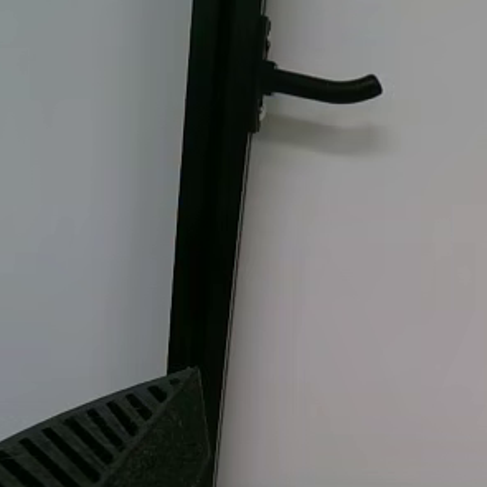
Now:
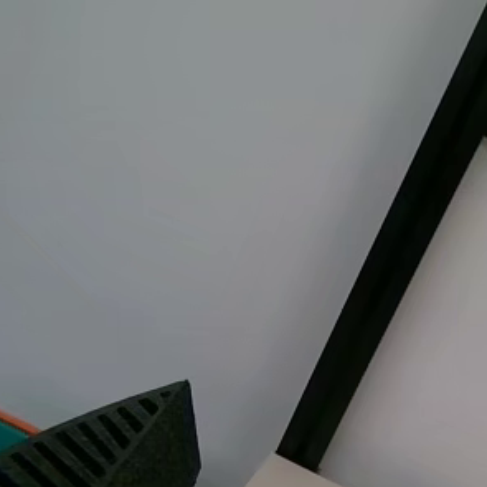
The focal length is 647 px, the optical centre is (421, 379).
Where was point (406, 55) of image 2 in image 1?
[132, 65]
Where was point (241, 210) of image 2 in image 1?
[13, 295]
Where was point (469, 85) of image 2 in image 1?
[212, 80]
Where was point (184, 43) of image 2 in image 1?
out of view
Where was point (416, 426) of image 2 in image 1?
[297, 453]
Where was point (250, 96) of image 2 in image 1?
out of view
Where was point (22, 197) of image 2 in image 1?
out of view
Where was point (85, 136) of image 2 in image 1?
out of view
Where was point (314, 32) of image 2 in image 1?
[13, 68]
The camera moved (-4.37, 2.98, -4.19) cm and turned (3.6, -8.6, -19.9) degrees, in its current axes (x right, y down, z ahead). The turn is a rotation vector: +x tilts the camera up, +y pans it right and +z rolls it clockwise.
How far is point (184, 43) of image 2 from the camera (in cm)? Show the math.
Same point in image 1: out of view, so can't triangulate
Estimated depth ≈ 55.9 cm
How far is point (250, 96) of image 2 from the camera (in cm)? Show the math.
Same point in image 1: out of view, so can't triangulate
Estimated depth ≈ 57.8 cm
